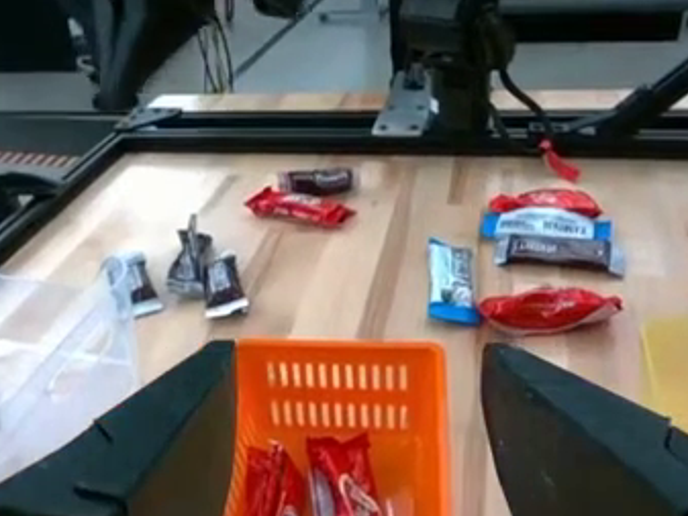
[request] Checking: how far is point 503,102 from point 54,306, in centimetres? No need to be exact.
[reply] ~50 centimetres
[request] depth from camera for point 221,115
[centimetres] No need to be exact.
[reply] 76 centimetres from the camera.
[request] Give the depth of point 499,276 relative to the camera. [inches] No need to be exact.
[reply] The camera is 19 inches from point 499,276.
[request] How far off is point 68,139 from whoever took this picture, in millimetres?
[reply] Estimated at 3336 millimetres.
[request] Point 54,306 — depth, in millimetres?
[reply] Its depth is about 488 millimetres.
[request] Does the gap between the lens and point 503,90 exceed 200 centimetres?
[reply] No.
